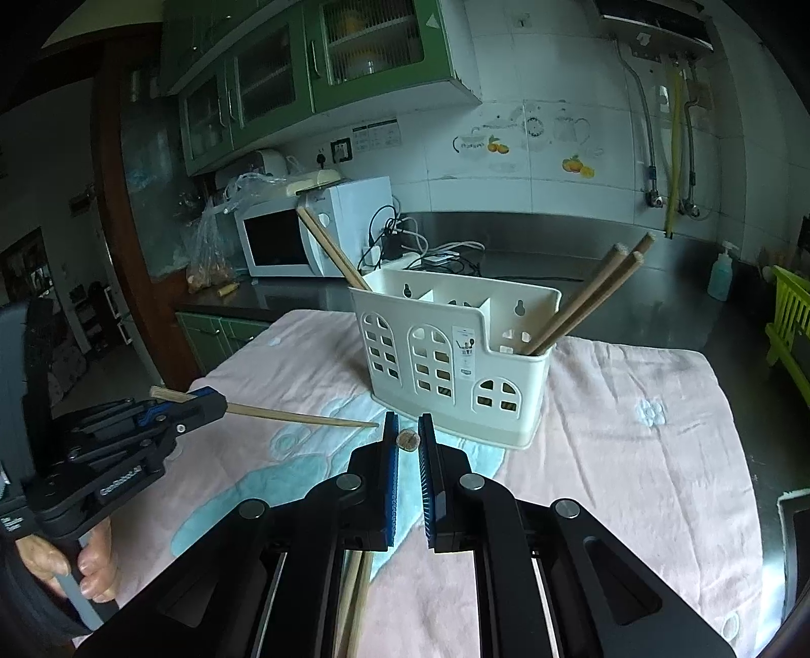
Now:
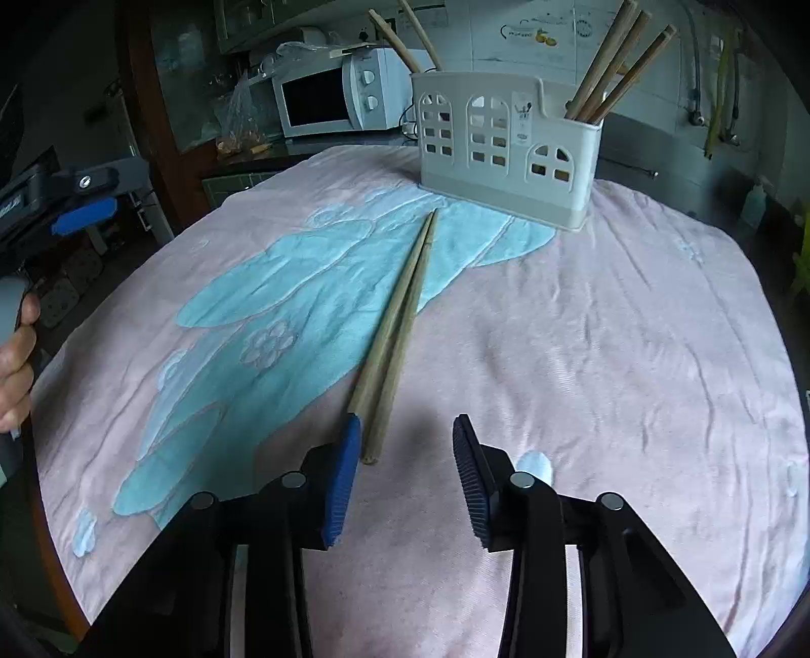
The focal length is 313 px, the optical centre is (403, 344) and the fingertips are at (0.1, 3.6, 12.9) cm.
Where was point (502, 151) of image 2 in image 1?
[447, 383]
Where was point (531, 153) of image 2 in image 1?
[476, 387]
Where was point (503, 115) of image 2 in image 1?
[445, 349]
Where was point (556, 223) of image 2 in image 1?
[506, 444]
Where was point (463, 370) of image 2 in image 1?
[407, 633]
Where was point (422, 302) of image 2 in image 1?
[374, 570]
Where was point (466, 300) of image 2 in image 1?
[411, 568]
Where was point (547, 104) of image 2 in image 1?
[492, 329]
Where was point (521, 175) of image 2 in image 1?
[468, 405]
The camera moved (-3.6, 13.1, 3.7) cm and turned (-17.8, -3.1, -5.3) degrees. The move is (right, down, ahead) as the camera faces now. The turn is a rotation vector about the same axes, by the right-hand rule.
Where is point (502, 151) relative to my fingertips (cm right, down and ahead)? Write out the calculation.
Same point in image 1: (447, 383)
Lens distortion: too large to triangulate
Estimated depth ≈ 23.7 cm
Right of the camera ≈ 9.1 cm
Down from the camera ≈ -17.8 cm
From the fingertips = (right, down, depth) - fingertips = (9.1, -17.8, 23.7) - (0.1, 3.6, 12.9) = (9.0, -21.4, 10.8) cm
If I closed now, would that point be between the fingertips? no
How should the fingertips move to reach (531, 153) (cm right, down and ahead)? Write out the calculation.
Same point in image 1: (476, 387)
Lens distortion: too large to triangulate
Estimated depth ≈ 22.2 cm
Right of the camera ≈ 11.3 cm
Down from the camera ≈ -16.9 cm
From the fingertips = (right, down, depth) - fingertips = (11.3, -16.9, 22.2) - (0.1, 3.6, 12.9) = (11.2, -20.5, 9.3) cm
If I closed now, would that point be between the fingertips? no
